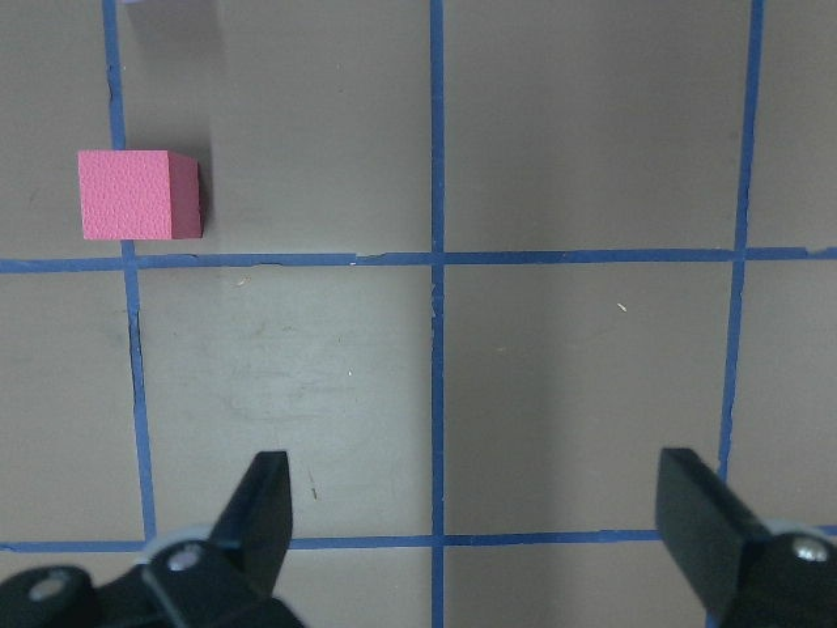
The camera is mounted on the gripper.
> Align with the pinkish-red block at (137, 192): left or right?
left
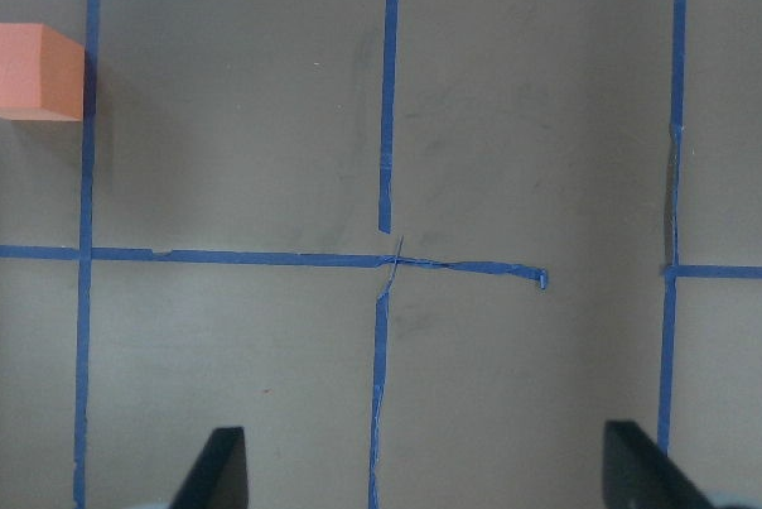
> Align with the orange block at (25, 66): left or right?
left
